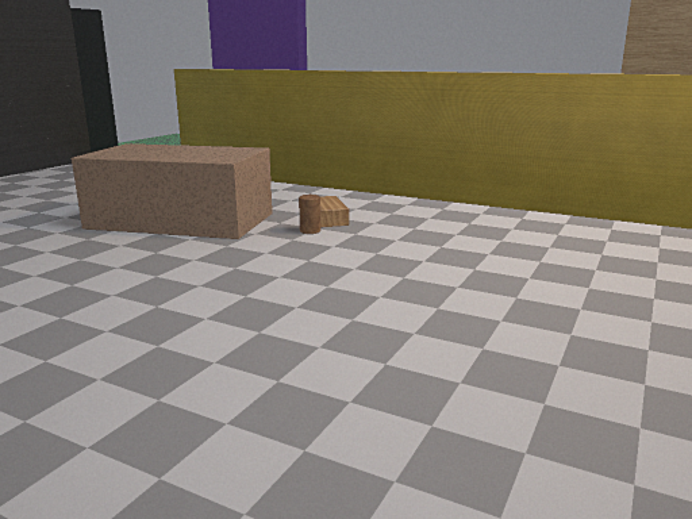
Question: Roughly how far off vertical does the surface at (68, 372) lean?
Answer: ~90 deg

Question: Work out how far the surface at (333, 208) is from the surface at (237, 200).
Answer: ~4.8 in

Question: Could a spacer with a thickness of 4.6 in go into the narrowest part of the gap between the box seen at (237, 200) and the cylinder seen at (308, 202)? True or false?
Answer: false

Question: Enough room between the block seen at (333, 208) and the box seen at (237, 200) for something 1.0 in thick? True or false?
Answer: true

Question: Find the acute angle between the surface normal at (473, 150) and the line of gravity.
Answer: ~90 deg

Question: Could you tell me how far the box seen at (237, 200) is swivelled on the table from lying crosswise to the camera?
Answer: ~13 deg

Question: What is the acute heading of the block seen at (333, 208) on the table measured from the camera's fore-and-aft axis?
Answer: ~14 deg

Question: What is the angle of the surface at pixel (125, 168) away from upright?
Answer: ~0 deg

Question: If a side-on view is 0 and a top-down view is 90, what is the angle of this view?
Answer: ~19 deg

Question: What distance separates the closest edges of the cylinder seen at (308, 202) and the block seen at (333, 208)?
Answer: ~0.3 in

